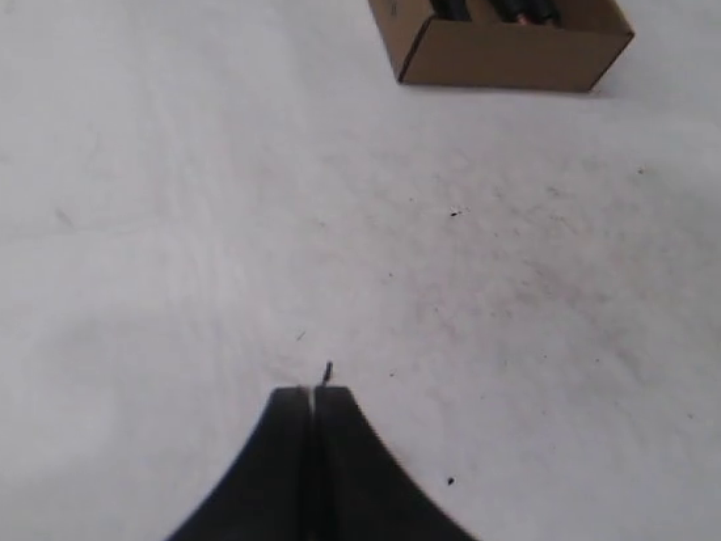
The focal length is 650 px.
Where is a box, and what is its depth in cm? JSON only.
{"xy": [504, 50], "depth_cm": 41.3}
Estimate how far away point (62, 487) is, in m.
0.237
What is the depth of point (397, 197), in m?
0.349
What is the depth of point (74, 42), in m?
0.349
